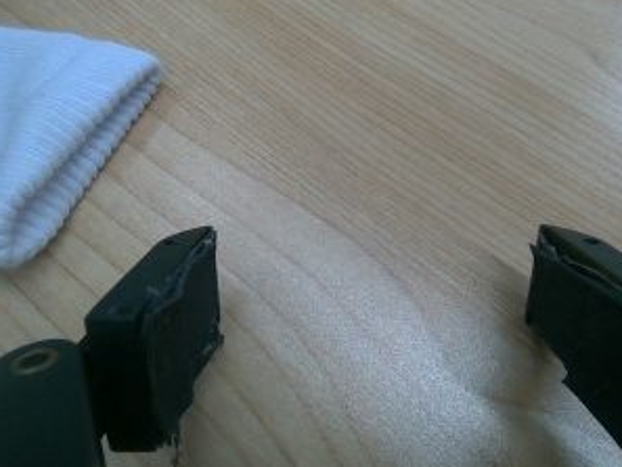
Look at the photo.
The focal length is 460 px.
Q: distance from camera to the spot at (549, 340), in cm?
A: 8.7 cm.
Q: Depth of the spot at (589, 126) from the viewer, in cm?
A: 12.5 cm.
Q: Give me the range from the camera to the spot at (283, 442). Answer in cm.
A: 9.4 cm.
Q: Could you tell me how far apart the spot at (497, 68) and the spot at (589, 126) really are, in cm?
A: Straight line: 3.2 cm.
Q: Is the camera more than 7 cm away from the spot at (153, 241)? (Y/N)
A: Y
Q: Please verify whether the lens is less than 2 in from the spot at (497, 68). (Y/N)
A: N
